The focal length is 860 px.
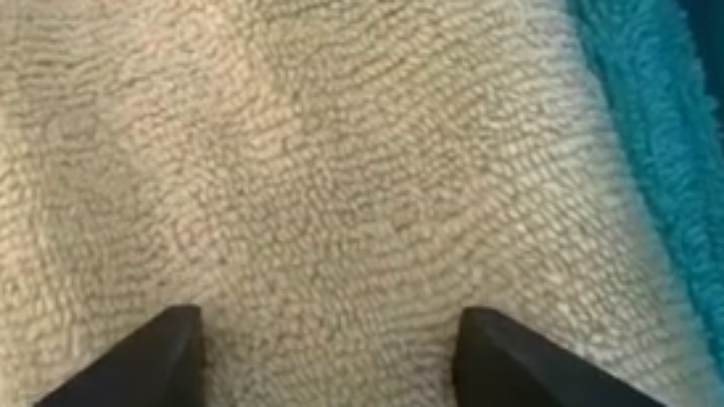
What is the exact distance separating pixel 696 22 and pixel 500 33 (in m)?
0.048

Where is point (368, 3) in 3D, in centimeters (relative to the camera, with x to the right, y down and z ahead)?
(0.1, -2.8, 12.2)

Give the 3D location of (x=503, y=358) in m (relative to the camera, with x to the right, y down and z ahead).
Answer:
(0.014, 0.016, 0.092)

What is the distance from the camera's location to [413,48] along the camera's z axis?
0.393 ft

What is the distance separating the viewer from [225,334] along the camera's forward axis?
0.108 m

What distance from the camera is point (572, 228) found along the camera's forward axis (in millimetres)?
112

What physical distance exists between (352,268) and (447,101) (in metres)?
0.026

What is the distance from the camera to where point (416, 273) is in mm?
111

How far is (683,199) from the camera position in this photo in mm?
132

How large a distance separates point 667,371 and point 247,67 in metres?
0.067

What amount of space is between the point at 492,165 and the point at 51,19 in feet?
0.216

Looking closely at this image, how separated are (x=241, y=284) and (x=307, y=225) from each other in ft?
0.038

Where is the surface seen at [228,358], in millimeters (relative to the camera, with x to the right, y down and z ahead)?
(-17, 20, 107)

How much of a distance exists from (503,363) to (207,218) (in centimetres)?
4.3

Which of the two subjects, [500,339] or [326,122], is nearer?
[500,339]

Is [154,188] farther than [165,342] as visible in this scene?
Yes

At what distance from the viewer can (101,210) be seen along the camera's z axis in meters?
0.112

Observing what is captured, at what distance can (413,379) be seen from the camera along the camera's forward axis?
0.108 metres

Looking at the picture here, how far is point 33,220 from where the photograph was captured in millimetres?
109

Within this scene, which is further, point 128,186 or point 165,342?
point 128,186

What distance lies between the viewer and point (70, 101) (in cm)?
11.6
